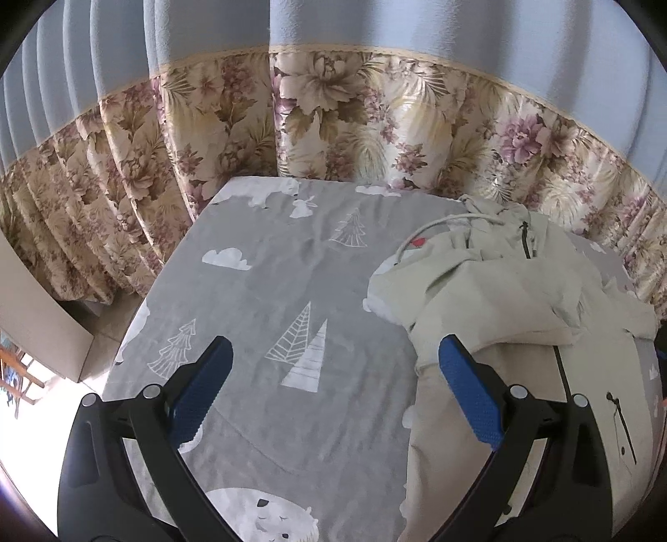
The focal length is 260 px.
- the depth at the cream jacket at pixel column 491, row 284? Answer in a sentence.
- The cream jacket at pixel column 491, row 284 has a depth from the camera of 0.228 m.
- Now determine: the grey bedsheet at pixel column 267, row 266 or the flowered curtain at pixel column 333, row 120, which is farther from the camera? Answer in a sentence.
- As for the grey bedsheet at pixel column 267, row 266 and the flowered curtain at pixel column 333, row 120, the farther away is the flowered curtain.
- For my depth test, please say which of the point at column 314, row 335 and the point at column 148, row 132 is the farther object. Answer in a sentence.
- In terms of distance to the camera, between the point at column 314, row 335 and the point at column 148, row 132 the larger belongs to the point at column 148, row 132.
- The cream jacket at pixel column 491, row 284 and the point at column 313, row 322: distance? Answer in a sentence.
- distance from the cream jacket at pixel column 491, row 284 to the point at column 313, row 322 is roughly 0.192 m
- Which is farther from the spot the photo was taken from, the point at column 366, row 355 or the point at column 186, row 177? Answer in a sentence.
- Given the point at column 366, row 355 and the point at column 186, row 177, the farther one from the lens is the point at column 186, row 177.
